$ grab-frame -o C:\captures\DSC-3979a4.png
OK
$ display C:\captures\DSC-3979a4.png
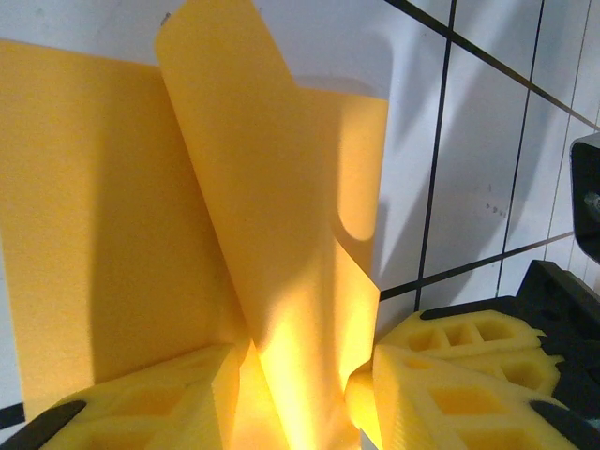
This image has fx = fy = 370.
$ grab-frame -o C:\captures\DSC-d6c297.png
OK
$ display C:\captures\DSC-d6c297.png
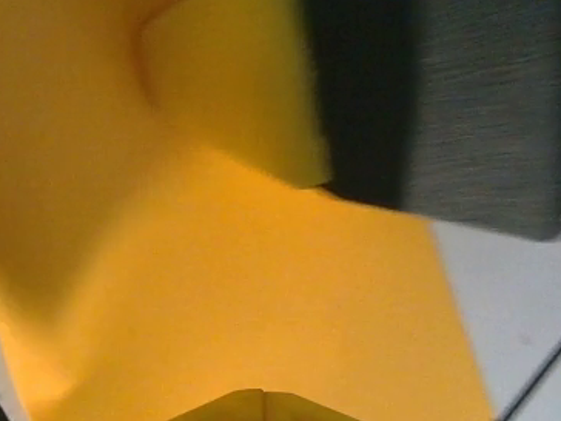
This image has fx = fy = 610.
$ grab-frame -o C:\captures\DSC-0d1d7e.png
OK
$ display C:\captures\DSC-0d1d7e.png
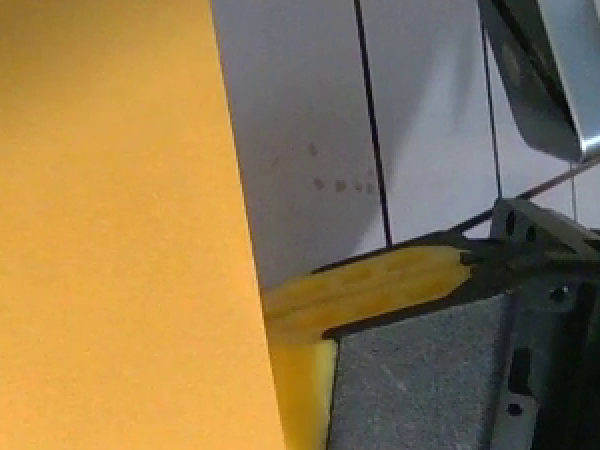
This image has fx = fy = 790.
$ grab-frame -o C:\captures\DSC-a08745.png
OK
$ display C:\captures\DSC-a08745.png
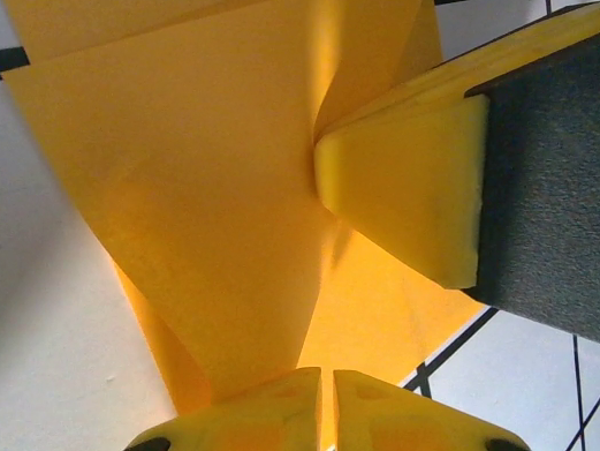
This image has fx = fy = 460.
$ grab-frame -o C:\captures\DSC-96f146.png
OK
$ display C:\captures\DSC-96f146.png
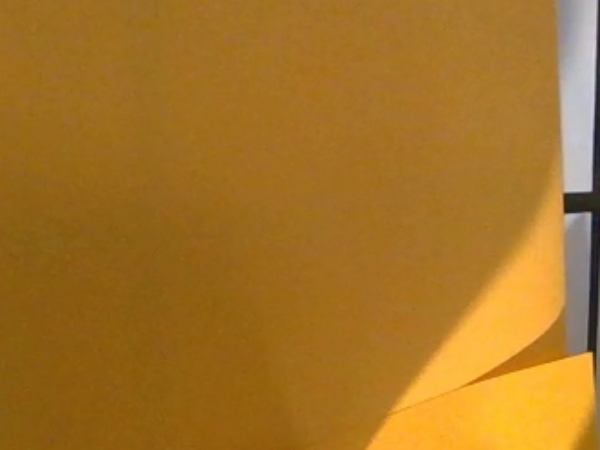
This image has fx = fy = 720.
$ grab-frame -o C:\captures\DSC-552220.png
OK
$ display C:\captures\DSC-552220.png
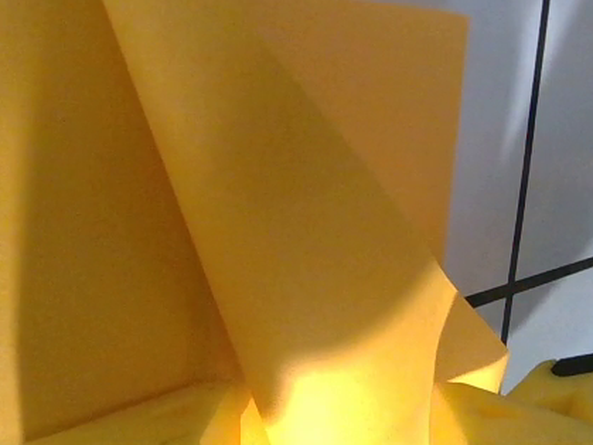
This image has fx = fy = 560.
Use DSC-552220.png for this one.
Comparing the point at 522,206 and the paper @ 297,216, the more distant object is the point at 522,206.
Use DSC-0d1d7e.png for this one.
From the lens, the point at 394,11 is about 0.276 m away.
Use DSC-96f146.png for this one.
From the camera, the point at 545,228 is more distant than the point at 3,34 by 0.061 m.
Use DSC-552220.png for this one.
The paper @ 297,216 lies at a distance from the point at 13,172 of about 0.036 m.
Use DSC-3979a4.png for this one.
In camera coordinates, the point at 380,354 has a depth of 0.087 m.
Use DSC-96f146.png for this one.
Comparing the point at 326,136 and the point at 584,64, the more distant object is the point at 584,64.
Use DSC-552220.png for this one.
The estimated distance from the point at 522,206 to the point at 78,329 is 0.120 m.
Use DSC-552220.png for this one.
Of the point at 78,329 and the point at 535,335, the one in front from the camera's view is the point at 78,329.
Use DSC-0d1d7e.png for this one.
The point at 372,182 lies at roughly 0.258 m from the camera.
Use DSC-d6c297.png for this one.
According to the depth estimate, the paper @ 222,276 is 0.116 m from the camera.
